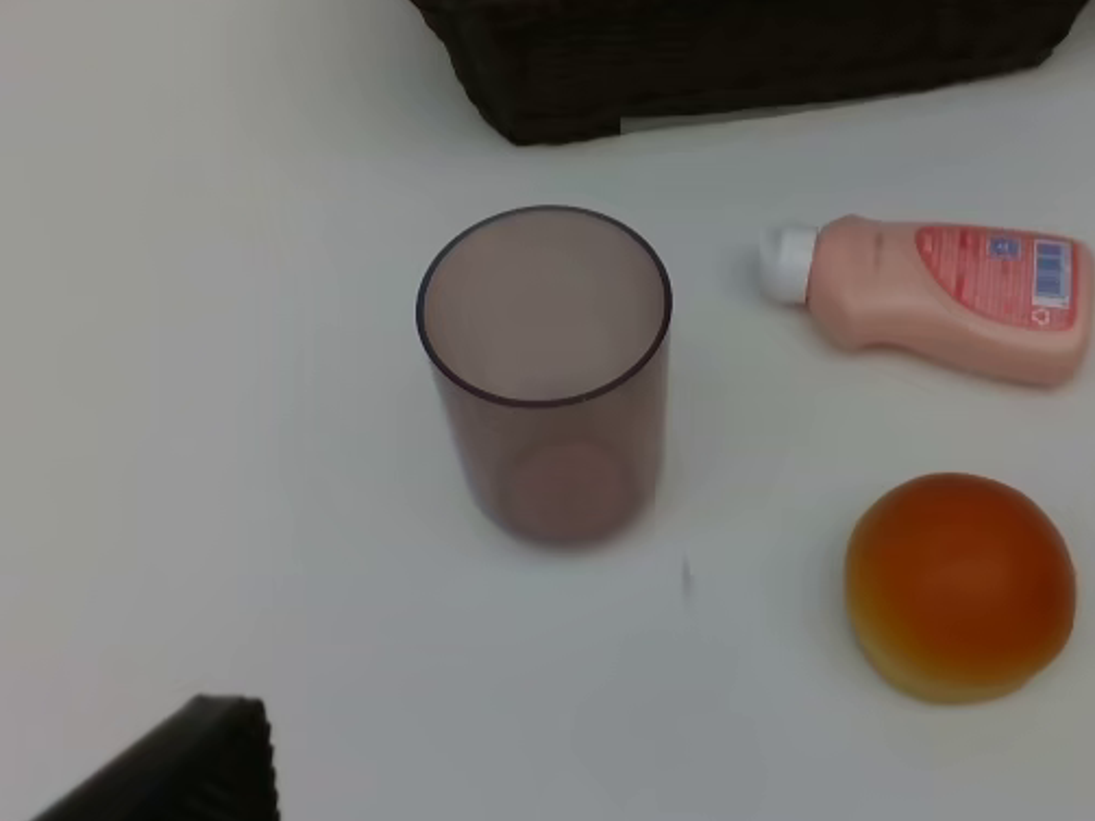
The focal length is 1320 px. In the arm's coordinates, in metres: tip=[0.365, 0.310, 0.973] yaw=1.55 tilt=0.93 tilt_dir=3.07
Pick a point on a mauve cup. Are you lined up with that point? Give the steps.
Mauve cup: pixel (547, 303)
Where the gripper would land if lowered vertically: below the picture
Gap right in the picture ~ -0.022 m
Gap up in the picture ~ 0.182 m
Picture right, in the arm's axes = (cos(yaw), sin(yaw)) = (cos(1.55), sin(1.55)) = (0.021, 1.000)
Picture up, in the arm's axes = (-sin(yaw), cos(yaw)) = (-1.000, 0.021)
Move = gap right * picture right + gap up * picture up = -0.022 * (0.021, 1.000) + 0.182 * (-1.000, 0.021) = (-0.182, -0.018) m
Target = tip + move = (0.365, 0.310) + (-0.182, -0.018) = (0.183, 0.292) m
Distance to move = sqrt((-0.182)**2 + (-0.018)**2) = 0.183 m
Lined up (within 0.02 m)? 0.183 >= 0.02, so no
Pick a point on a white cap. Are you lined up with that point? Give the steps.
White cap: pixel (789, 249)
Where the gripper would land if lowered vertically: below the picture
Gap right in the picture ~ 0.059 m
Gap up in the picture ~ 0.241 m
Picture right, in the arm's axes = (cos(yaw), sin(yaw)) = (cos(1.55), sin(1.55)) = (0.021, 1.000)
Picture up, in the arm's axes = (-sin(yaw), cos(yaw)) = (-1.000, 0.021)
Move = gap right * picture right + gap up * picture up = 0.059 * (0.021, 1.000) + 0.241 * (-1.000, 0.021) = (-0.240, 0.064) m
Target = tip + move = (0.365, 0.310) + (-0.240, 0.064) = (0.125, 0.374) m
Distance to move = sqrt((-0.240)**2 + 0.064**2) = 0.248 m
Lined up (within 0.02 m)? 0.248 >= 0.02, so no
